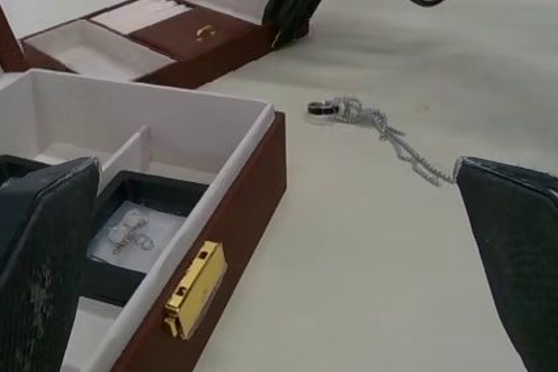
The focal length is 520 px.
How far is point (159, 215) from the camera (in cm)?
26.6
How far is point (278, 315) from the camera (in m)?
0.222
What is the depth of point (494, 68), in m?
0.386
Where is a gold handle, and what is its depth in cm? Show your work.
Pixel: (187, 304)
Edges: (172, 335), (219, 244)
Size in the image = √((219 - 172)² + (335 - 244)²) = 102 px
True size ≈ 3.6 cm
Depth = focal length · true size / size in the image = 520 · 3.6 / 102 = 18.4 cm
